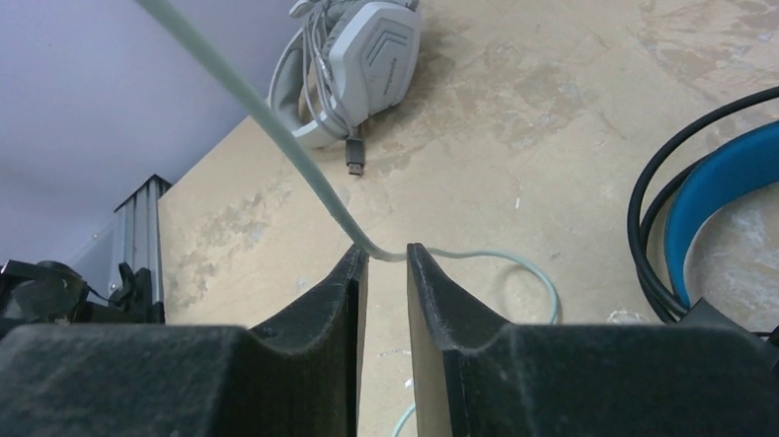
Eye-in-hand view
For alignment with the blue headband, is a left correction of the hand required?
no
Looking down the gripper's axis, how far ahead of the tips is the blue headband? Answer in a sentence.
That'd be 83 mm.
Left or right of the gripper: the white-grey headphones? Tell me briefly.
From what I can see, left.
How far forward must the end effector still travel before its fingertips draw level with the white-grey headphones? Answer in a sentence.
That'd be 287 mm.
